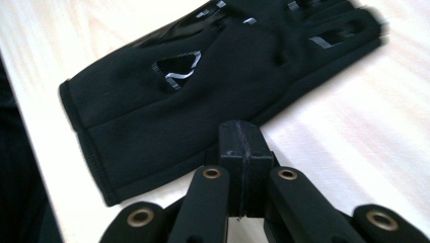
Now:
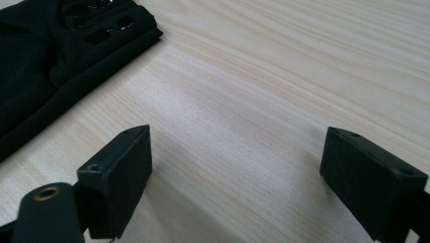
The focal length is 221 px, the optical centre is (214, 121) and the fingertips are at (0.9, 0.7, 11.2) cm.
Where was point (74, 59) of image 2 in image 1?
[305, 56]
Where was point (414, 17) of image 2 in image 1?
out of view
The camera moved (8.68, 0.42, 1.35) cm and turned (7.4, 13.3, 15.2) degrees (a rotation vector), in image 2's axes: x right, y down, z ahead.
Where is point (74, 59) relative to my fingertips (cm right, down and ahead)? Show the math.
Same point in image 1: (305, 56)
Lens distortion: small
With the camera's turn undone = (305, 56) rotated by (-7.4, -13.3, -15.2) degrees = (233, 75)
Parallax in x = 233 − 74 = 159 px
Pixels from centre = 233 − 214 = 19 px
Depth = (focal length × move right − pixels from centre × move ahead) / parallax = (221 × 8.68 − 19 × 1.35) / 159 = (1918.28 − 25.65) / 159 = 1892.63 / 159 = 11.9 cm
Right of the camera = (x − centre x) × depth / focal length = (74 − 214) × 11.9 / 221 = -7.5 cm
Down from the camera = (y − centre y) × depth / focal length = (59 − 121) × 11.9 / 221 = -3.3 cm
Offset = (right, down, depth) − fingertips = (-7.5, -3.3, 11.9) − (0.9, 0.7, 11.2) = (-8.4, -4.0, 0.7) cm
Between the fingers? no
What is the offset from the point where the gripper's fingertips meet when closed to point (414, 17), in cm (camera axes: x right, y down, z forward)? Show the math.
Same point in image 1: out of view, so can't triangulate
Depth by eye ≈ 15.7 cm
Right of the camera = (x − centre x) × depth / focal length = (414 − 214) × 15.7 / 221 = 14.2 cm
Down from the camera = (y − centre y) × depth / focal length = (17 − 121) × 15.7 / 221 = -7.4 cm
Offset = (right, down, depth) − fingertips = (14.2, -7.4, 15.7) − (0.9, 0.7, 11.2) = (13.3, -8.1, 4.5) cm
Between the fingers? no
